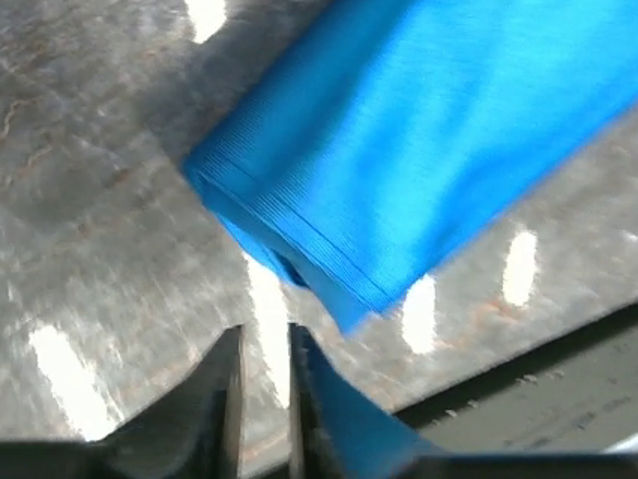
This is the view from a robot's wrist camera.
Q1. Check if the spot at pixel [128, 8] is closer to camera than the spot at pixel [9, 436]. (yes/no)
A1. Yes

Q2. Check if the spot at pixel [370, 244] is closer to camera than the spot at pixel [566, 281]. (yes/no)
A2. Yes

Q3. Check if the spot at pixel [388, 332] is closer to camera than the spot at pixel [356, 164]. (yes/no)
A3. No

